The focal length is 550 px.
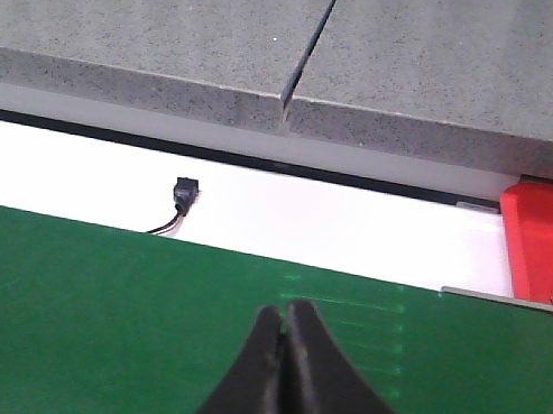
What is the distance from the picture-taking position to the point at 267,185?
1.791 ft

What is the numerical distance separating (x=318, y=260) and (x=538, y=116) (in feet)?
0.76

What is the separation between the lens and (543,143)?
461mm

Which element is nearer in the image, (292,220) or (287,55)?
(292,220)

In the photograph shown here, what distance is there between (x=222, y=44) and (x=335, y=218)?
21.1 cm

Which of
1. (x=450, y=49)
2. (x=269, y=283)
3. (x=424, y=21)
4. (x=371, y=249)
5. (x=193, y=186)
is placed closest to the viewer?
(x=269, y=283)

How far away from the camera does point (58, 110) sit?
58.4 cm

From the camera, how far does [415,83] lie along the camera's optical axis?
1.704 feet

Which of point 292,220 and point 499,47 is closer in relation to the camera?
point 292,220

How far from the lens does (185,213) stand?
1.671 ft

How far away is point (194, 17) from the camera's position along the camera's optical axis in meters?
0.60

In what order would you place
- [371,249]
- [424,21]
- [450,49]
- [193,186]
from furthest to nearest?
[424,21] → [450,49] → [193,186] → [371,249]

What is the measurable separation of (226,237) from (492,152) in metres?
0.24

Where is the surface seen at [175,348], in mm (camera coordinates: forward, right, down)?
(327, -59, 83)

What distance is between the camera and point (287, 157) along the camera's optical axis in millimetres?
554

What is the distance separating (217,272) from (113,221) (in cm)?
17.3

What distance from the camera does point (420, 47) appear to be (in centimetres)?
57.5

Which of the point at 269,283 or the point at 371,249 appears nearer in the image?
the point at 269,283

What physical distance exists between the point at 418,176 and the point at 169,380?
1.055ft

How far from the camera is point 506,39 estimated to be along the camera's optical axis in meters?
0.60

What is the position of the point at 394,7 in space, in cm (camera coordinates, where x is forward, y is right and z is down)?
(65.5, 14.0, -23.8)

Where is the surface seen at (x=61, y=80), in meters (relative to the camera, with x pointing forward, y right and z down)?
(0.541, -0.210, -0.124)

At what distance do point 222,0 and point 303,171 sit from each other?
23.7 centimetres
